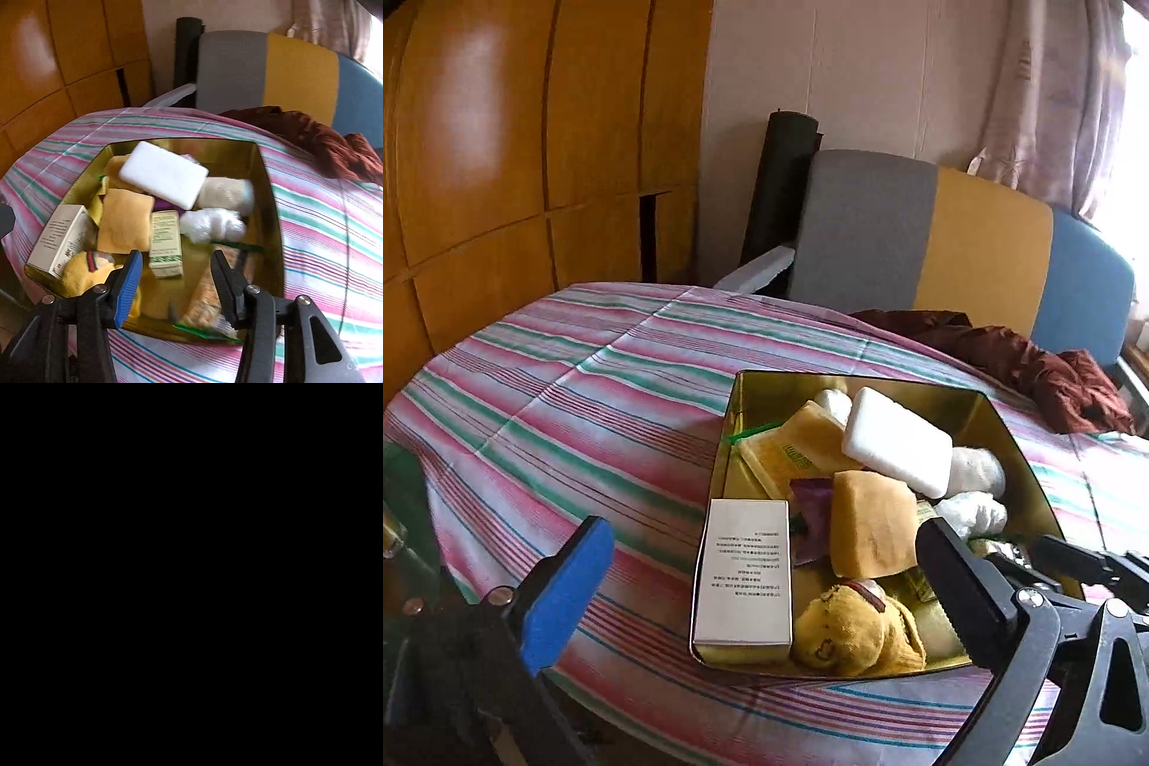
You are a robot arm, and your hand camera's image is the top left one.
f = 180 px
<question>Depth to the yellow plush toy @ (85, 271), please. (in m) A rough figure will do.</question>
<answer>Approximately 0.13 meters</answer>
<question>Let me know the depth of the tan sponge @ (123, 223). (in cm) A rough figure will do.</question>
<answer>Approximately 17 centimeters</answer>
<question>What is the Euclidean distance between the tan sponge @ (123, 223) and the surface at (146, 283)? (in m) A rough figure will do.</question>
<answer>Approximately 0.07 meters</answer>
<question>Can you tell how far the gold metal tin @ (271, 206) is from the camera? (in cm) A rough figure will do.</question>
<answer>Approximately 19 centimeters</answer>
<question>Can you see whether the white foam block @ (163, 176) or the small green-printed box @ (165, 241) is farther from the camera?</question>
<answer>The white foam block</answer>
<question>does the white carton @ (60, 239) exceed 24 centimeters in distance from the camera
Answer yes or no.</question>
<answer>No</answer>
